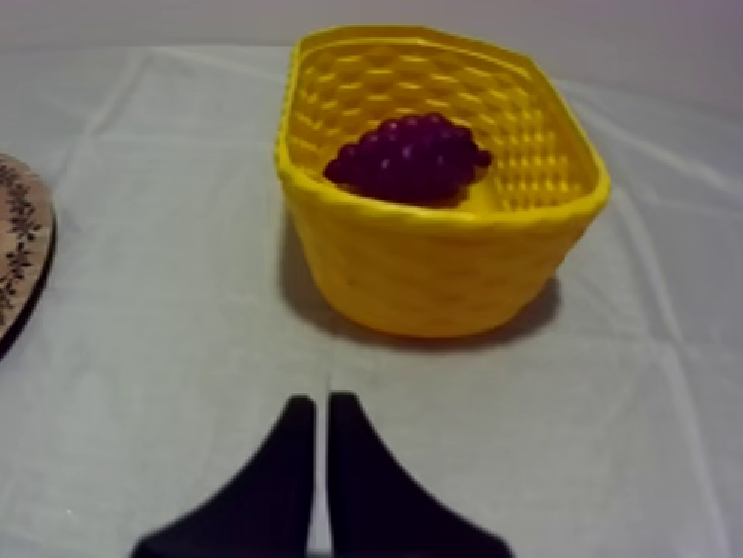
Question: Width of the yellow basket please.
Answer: 15.6cm

